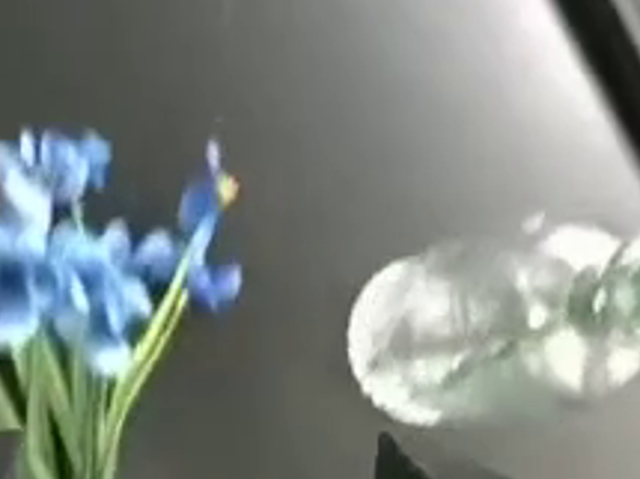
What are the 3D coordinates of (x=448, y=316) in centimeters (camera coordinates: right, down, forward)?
(4.2, 2.7, 34.7)

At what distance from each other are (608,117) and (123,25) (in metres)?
0.221

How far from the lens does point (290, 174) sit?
1.278 feet

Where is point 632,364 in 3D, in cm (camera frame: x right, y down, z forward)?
(8.6, 3.6, 29.1)

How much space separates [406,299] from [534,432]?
0.274ft

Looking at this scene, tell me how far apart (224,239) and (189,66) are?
7.0cm

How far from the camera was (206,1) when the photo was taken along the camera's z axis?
0.391 m

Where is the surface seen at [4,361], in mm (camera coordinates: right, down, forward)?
(-102, 39, 301)

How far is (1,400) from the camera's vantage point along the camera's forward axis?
11.56 inches

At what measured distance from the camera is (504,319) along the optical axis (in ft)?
1.054

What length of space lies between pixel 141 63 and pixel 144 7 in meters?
0.024

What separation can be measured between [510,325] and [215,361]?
10.7 centimetres

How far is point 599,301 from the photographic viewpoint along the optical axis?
30.6 cm

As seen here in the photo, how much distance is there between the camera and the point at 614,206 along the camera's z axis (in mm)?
453

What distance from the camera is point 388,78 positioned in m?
0.419

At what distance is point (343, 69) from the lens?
410 mm

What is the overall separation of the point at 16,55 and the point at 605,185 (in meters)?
0.259

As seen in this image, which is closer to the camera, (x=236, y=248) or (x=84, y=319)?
(x=84, y=319)

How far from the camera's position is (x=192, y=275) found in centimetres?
34.1
